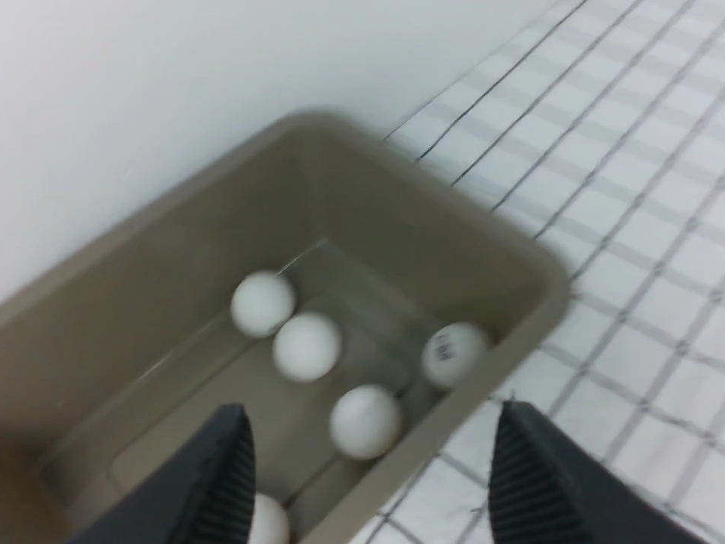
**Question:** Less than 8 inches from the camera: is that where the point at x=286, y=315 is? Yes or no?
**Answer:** no

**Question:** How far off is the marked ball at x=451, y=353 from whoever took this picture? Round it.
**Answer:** Its depth is about 15 inches.

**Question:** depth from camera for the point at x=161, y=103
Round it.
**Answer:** About 14 inches from the camera.

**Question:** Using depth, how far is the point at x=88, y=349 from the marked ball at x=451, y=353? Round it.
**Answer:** approx 8 inches

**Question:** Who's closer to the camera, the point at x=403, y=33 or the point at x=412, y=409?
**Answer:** The point at x=412, y=409 is in front.

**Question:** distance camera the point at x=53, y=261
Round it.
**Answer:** Around 15 inches.

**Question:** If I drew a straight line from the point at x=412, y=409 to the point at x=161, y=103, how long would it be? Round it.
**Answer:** Best guess: 9 inches.

